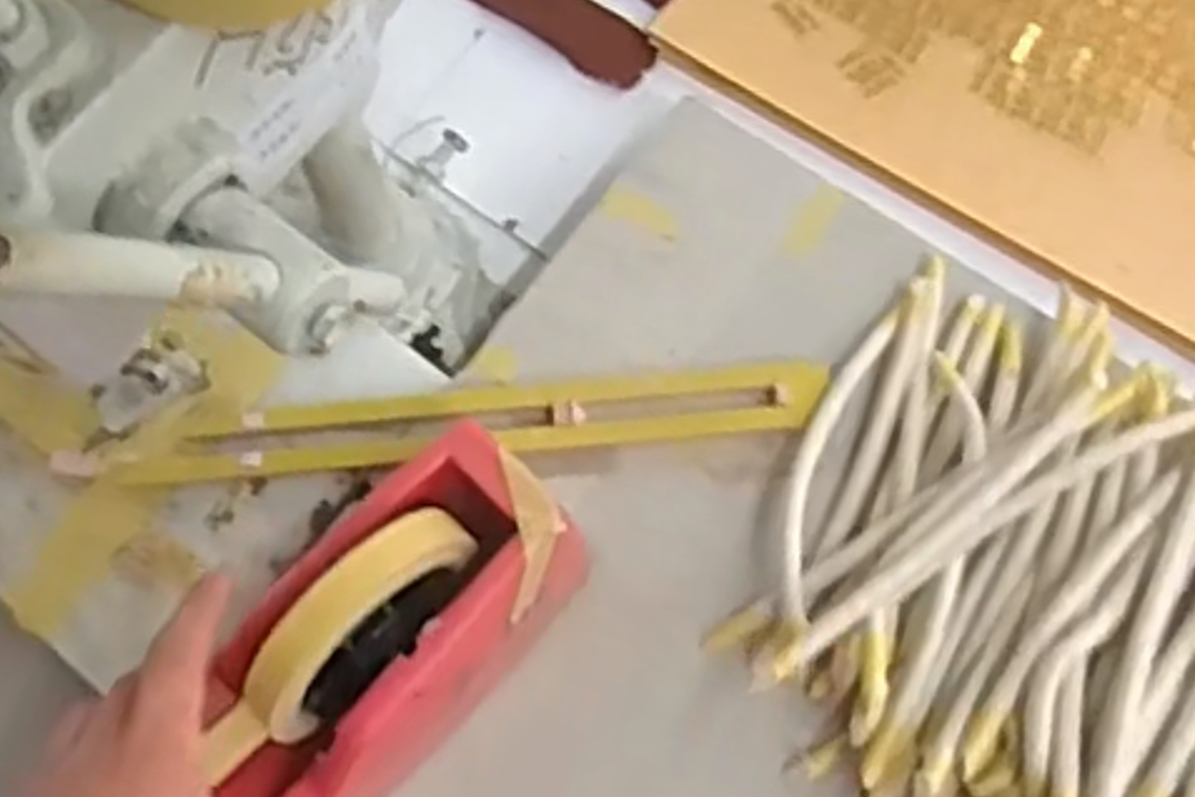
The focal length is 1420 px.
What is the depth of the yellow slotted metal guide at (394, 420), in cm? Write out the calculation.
Endpoints: (54, 455), (822, 390)
True span ≈ 34.3 cm
Apparent span = √((822 − 54)² + (455 − 390)²) = 771 px
Depth = focal length × true span / apparent span = 1420 × 34.3 / 771 = 63.2 cm
